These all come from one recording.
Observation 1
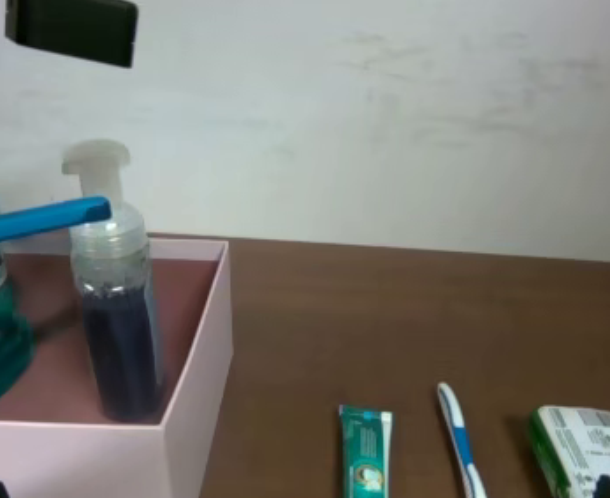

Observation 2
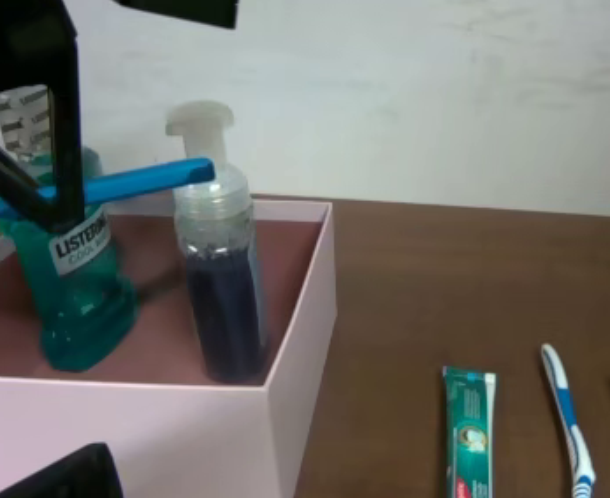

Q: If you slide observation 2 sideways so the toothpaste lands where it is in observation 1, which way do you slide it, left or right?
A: Left
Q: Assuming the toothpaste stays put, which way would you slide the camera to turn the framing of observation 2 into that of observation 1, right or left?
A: Right
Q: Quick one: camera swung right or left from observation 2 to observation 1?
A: Right
